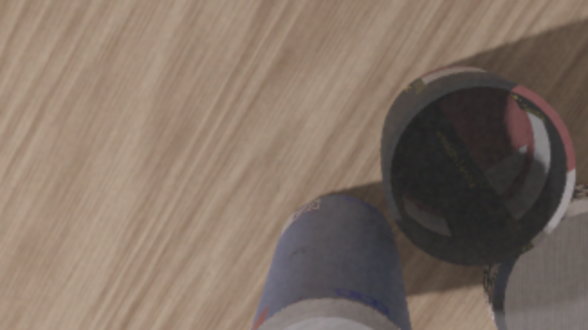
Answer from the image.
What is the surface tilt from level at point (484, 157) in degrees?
0 degrees

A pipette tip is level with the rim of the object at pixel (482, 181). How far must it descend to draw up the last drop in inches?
2.5 inches

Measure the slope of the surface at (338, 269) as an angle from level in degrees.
90 degrees

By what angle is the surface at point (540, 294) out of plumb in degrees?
90 degrees

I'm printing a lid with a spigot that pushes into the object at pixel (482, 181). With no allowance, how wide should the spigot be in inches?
2.4 inches

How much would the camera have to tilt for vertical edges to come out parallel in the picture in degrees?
78 degrees

